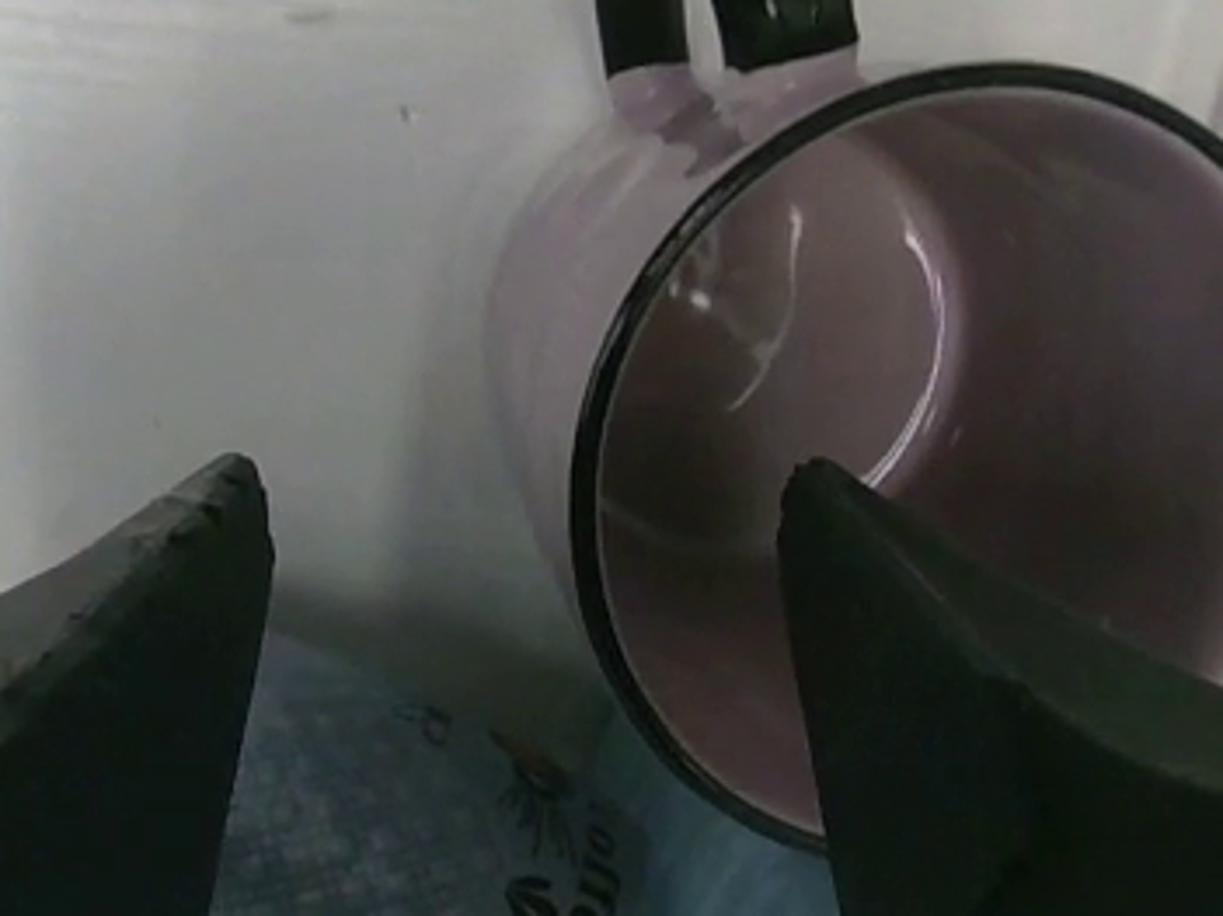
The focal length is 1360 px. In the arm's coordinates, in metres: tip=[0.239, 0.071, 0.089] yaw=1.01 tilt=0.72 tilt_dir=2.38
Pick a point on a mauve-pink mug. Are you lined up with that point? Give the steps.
Mauve-pink mug: at (1001, 290)
Spot straight below the gripper: (525, 487)
Error right in the picture ≈ 0.082 m
Error up in the picture ≈ 0.012 m
Picture right, in the arm's axes = (cos(yaw), sin(yaw)) = (cos(1.01), sin(1.01)) = (0.532, 0.847)
Picture up, in the arm's axes = (-sin(yaw), cos(yaw)) = (-0.847, 0.532)
Move = error right · picture right + error up · picture up = 0.082 · (0.532, 0.847) + 0.012 · (-0.847, 0.532) = (0.033, 0.076) m
Goal = tip + move = (0.239, 0.071) + (0.033, 0.076) = (0.272, 0.147) m
Distance to move = √(0.033² + 0.076²) = 0.083 m
Lined up (within 0.02 m)? 0.083 ≥ 0.02, so no
